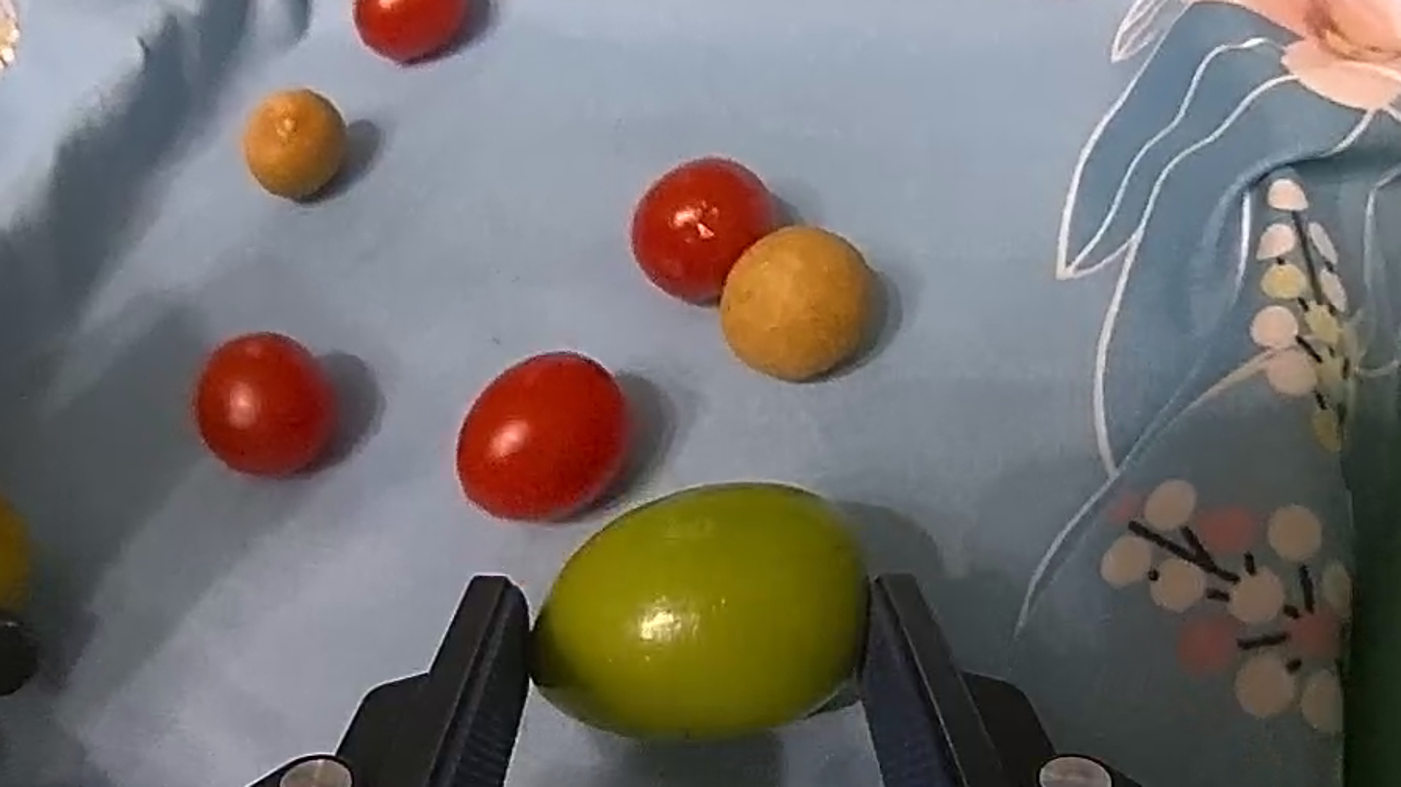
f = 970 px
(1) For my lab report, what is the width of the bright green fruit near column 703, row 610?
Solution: Roughly 4.0 centimeters.
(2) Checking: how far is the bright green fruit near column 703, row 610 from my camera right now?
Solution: Roughly 10.7 centimeters.
